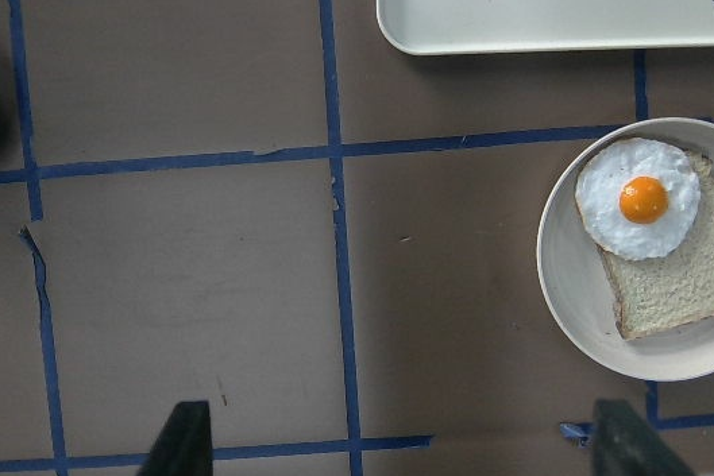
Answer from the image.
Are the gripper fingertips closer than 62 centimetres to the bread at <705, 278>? Yes.
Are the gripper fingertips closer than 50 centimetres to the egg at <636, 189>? Yes.
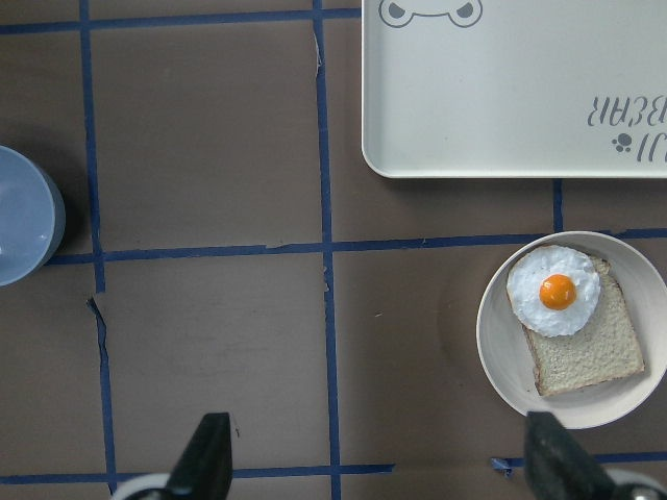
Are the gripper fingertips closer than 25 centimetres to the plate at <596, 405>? No.
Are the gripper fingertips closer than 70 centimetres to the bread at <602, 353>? Yes.
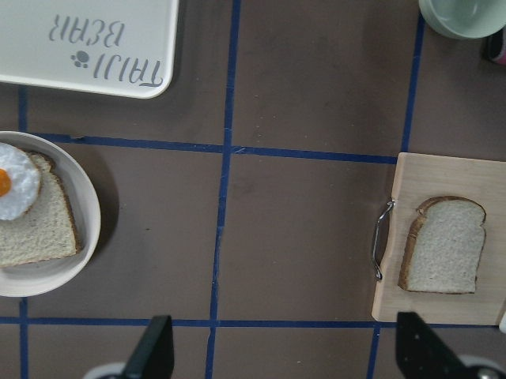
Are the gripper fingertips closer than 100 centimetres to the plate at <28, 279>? Yes.
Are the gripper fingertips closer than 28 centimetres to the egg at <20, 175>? No.
